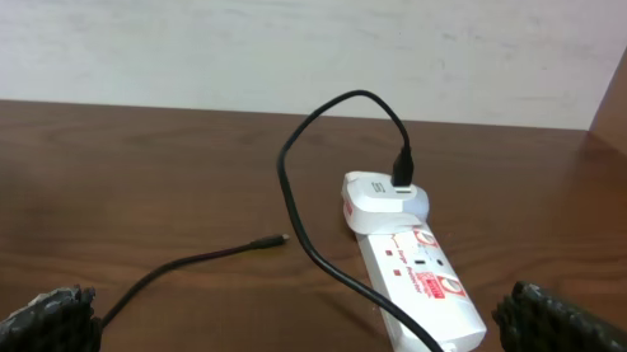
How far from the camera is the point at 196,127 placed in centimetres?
54.6

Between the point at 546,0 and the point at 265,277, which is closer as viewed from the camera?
the point at 265,277

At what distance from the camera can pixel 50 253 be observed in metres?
0.32

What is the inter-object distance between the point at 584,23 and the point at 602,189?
25.1 centimetres

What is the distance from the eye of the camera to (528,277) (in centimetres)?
36.7

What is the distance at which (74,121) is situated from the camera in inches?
20.74

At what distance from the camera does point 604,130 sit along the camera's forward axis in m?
0.67

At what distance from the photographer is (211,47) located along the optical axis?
0.56m

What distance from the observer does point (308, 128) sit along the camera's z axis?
0.58 meters

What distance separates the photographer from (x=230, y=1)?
0.53 m

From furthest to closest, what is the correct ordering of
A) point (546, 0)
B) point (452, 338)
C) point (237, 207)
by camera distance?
point (546, 0) > point (237, 207) > point (452, 338)

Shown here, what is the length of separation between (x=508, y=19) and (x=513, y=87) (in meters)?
0.10

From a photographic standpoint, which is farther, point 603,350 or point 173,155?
point 173,155

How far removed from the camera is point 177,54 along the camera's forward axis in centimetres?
55.4

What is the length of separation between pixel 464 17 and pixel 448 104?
0.421 feet

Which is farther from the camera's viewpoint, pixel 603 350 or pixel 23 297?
pixel 23 297

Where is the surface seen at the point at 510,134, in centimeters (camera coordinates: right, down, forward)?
(29.8, -6.4, 64.3)

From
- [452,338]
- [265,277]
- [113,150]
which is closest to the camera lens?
[452,338]

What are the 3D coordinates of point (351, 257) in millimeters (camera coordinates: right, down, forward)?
(33, 71, 364)

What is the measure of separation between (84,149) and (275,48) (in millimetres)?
278

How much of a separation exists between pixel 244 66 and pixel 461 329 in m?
0.44

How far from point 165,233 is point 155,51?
0.989 feet

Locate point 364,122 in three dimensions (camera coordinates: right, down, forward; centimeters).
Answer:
(7.4, -7.9, 62.0)
